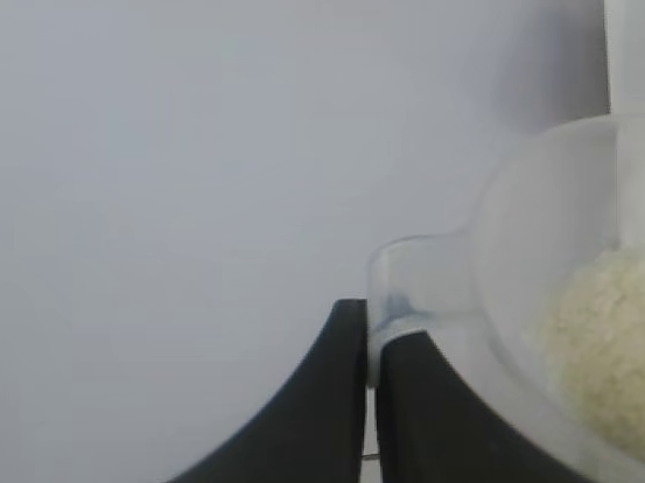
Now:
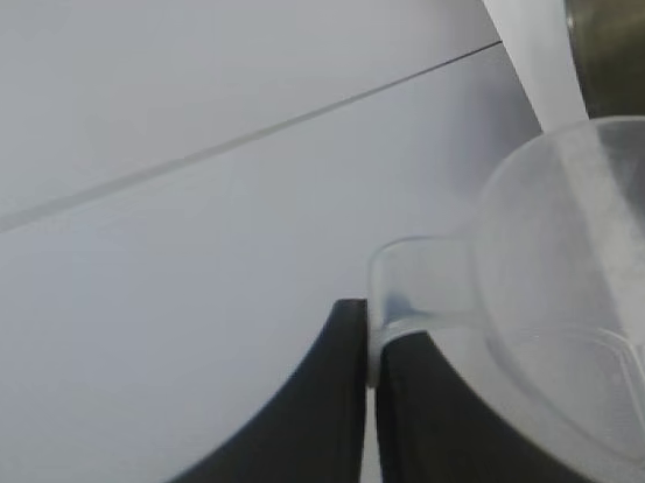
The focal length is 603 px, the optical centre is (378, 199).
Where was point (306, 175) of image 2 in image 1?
[361, 70]
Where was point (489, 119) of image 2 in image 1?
[565, 55]
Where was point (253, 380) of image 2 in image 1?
[265, 264]
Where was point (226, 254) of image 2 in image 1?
[264, 132]
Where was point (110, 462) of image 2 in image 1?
[110, 308]
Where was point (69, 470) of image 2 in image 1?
[69, 306]
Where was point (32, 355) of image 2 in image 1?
[52, 186]
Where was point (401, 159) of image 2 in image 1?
[463, 76]
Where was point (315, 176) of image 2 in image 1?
[370, 73]
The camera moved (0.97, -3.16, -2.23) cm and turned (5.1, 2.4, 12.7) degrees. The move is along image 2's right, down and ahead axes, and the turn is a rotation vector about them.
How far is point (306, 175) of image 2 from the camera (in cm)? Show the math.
Match in image 1: (361, 70)
Lens distortion: small
Without the rotation = (361, 70) rotated by (-5.1, -2.4, -12.7) degrees = (315, 134)
Parallax in y = 134 - 175 = -41 px
Pixels from centre = 134 - 199 = -65 px
Depth = (focal length × move down - pixels from centre × move ahead) / parallax = (603 × (-3.16) - (-65) × (-2.23)) / (-41) = (-1905.48 - 144.95) / (-41) = -2050.43 / (-41) = 50.0 cm
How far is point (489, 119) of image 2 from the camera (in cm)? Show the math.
Match in image 1: (565, 55)
Lens distortion: small
Without the rotation = (565, 55) rotated by (-5.1, -2.4, -12.7) degrees = (505, 78)
Parallax in y = 78 - 119 = -41 px
Pixels from centre = 78 - 199 = -121 px
Depth = (focal length × move down - pixels from centre × move ahead) / parallax = (603 × (-3.16) - (-121) × (-2.23)) / (-41) = (-1905.48 - 269.83) / (-41) = -2175.31 / (-41) = 53.1 cm
